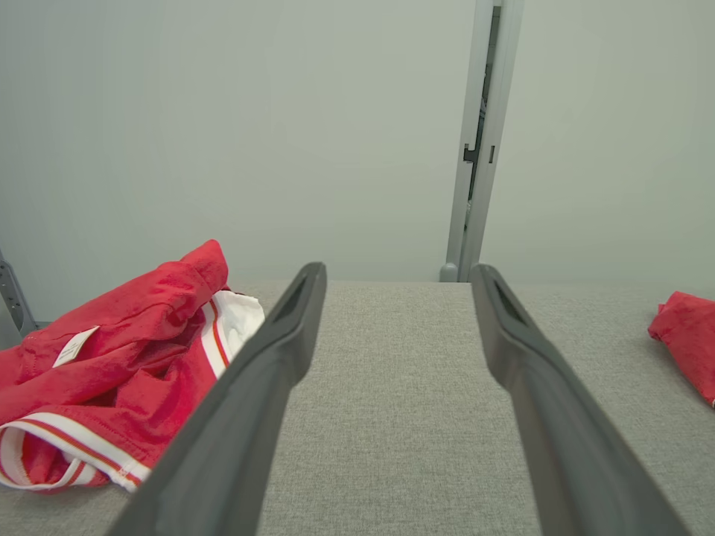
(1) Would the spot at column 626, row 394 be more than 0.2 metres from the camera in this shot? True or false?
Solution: true
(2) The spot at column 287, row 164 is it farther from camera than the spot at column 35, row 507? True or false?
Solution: true
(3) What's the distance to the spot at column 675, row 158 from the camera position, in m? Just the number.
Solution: 0.677
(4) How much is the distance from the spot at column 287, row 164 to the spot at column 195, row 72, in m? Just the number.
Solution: 0.218
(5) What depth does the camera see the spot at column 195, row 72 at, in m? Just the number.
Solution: 0.638
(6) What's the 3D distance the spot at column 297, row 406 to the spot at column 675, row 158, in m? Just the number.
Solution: 0.866
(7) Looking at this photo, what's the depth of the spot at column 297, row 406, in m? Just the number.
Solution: 0.281
